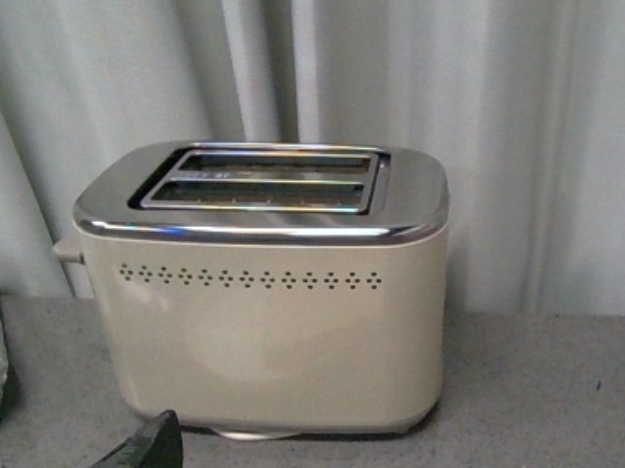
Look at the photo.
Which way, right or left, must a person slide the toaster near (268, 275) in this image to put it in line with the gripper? right
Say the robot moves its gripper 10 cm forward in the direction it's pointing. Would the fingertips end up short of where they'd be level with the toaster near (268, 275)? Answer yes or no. Yes
